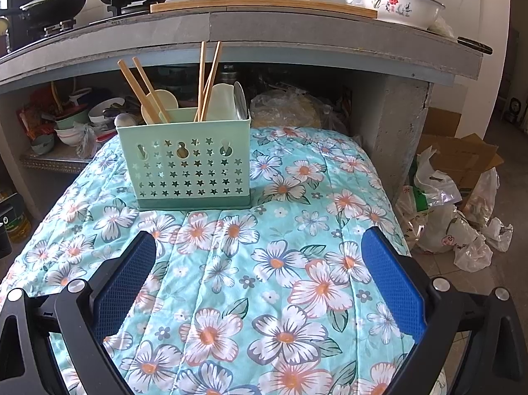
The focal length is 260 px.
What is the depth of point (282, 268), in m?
0.284
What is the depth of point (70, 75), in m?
0.509
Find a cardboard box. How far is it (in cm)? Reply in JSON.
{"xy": [465, 158], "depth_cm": 77.1}
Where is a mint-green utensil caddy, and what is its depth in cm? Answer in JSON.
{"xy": [184, 163], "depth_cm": 34.4}
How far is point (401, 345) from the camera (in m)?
0.184
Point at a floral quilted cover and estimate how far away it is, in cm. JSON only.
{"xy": [258, 319], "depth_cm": 23.4}
